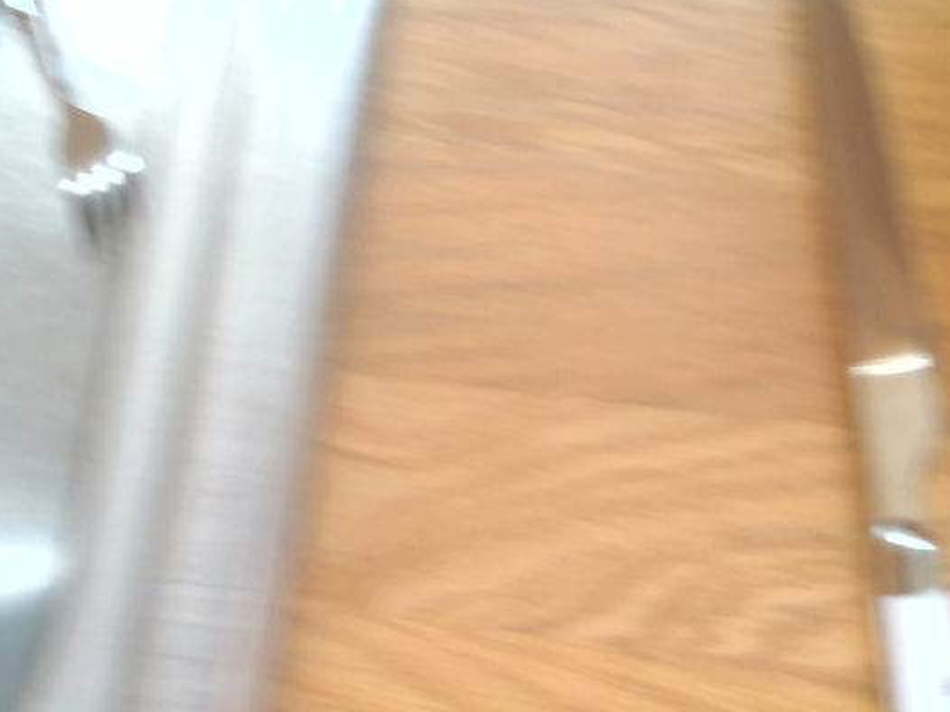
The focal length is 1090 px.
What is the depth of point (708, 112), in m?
0.231
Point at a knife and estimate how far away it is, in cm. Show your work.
Position in the image: (894, 385)
Edge pixels: (848, 341), (927, 333)
Span in the image = √((927 − 848)² + (341 − 333)²) = 79 px
Actual span ≈ 1.6 cm
Distance from the camera = focal length × actual span / span in the image = 1090 × 1.6 / 79 = 22.1 cm
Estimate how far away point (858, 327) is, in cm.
22.8
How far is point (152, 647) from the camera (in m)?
0.221
